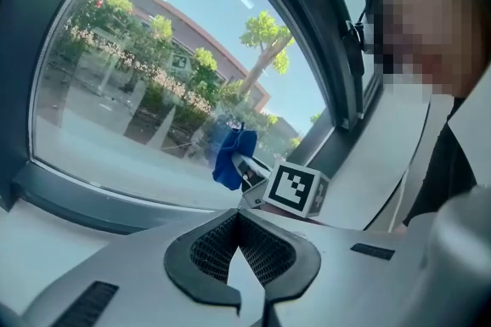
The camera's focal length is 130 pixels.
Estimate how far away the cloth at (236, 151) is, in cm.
29.2
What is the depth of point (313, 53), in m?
0.263
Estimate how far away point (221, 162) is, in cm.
28.9
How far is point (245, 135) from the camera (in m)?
0.268
